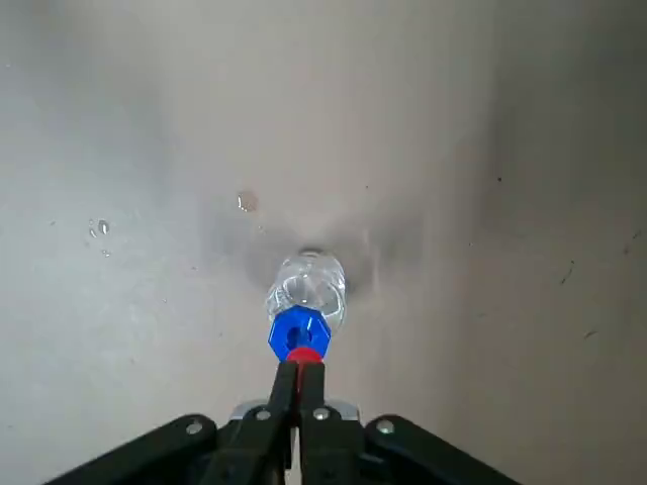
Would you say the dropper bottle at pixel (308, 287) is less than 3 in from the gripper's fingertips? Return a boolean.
false
